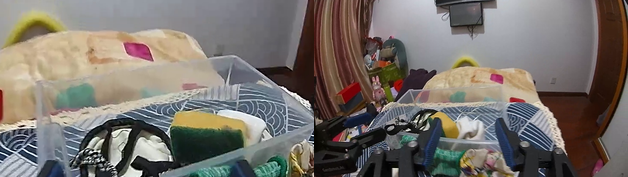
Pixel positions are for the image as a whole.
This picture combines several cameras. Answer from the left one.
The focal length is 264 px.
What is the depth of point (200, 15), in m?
1.723
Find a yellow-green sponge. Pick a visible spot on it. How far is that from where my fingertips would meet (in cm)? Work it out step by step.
Where the fingertips would meet: pixel (147, 164), depth ≈ 13.1 cm
Yellow-green sponge: pixel (207, 134), depth ≈ 21.2 cm
Ahead = object depth − fingertip depth = 21.2 − 13.1 = 8.1 cm
Right of the fingertips ≈ 4.9 cm
Down from the fingertips ≈ -0.4 cm
Total distance = √(ahead² + right² + down²) = √(8.1² + 4.9² + (-0.4)²) = 9.5 cm
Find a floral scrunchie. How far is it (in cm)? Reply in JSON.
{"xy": [305, 173], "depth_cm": 19.4}
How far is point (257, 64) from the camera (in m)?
2.130
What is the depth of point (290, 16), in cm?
201.3
